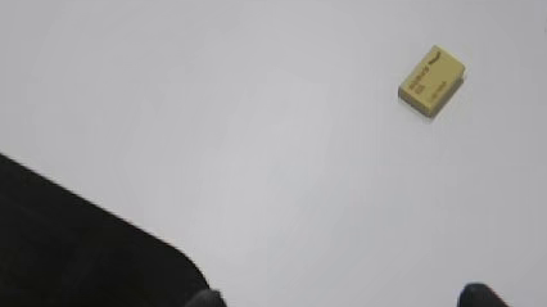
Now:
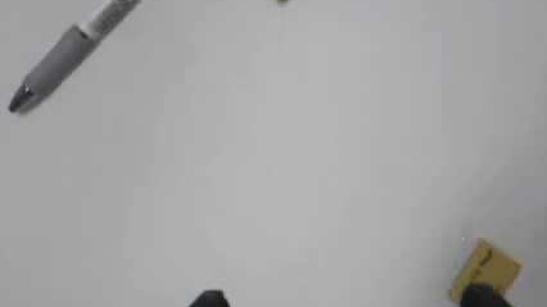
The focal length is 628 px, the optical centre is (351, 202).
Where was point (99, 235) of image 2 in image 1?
[83, 17]
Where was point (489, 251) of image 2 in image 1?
[435, 52]
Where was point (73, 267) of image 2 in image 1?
[52, 41]
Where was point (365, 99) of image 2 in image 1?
out of view
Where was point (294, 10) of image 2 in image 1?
out of view
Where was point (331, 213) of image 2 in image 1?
[299, 20]
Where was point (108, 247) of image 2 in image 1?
[89, 27]
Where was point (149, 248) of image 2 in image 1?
[127, 32]
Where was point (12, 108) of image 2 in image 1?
out of view
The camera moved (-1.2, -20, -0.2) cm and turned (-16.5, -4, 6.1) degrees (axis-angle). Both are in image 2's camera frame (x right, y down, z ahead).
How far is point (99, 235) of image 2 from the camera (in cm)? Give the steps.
Same point in image 1: (83, 17)
Lens distortion: small
With the camera's turn undone = (83, 17) rotated by (16.5, 4, -6.1) degrees = (72, -162)
Shift in y = -162 - 235 = -397 px
Pixels from centre = -162 - 202 = -364 px
Depth = (focal length * move down - pixels from centre * move ahead) / shift = (628 * (-20) - (-364) * (-0.2)) / (-397) = (-12560 - 72.8) / (-397) = -12632.8 / (-397) = 31.8 cm
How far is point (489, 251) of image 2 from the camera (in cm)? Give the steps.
Same point in image 1: (435, 52)
Lens distortion: small
With the camera's turn undone = (435, 52) rotated by (16.5, 4, -6.1) degrees = (464, -175)
Shift in y = -175 - 251 = -426 px
Pixels from centre = -175 - 202 = -377 px
Depth = (focal length * move down - pixels from centre * move ahead) / shift = (628 * (-20) - (-377) * (-0.2)) / (-426) = (-12560 - 75.4) / (-426) = -12635.4 / (-426) = 29.7 cm
